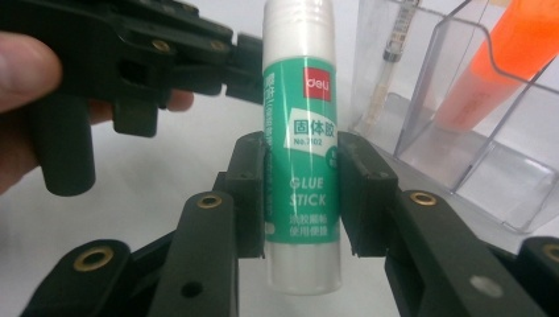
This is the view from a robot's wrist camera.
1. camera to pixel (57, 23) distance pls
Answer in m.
Approximately 0.086 meters
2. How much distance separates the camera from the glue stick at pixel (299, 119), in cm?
Approximately 7.9 centimeters
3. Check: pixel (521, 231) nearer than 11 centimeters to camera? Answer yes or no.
No
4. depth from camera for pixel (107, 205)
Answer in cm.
Approximately 20.1 centimeters
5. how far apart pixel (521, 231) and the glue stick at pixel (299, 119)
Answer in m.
Approximately 0.161 meters
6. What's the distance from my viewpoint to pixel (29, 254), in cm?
Approximately 18.5 centimeters
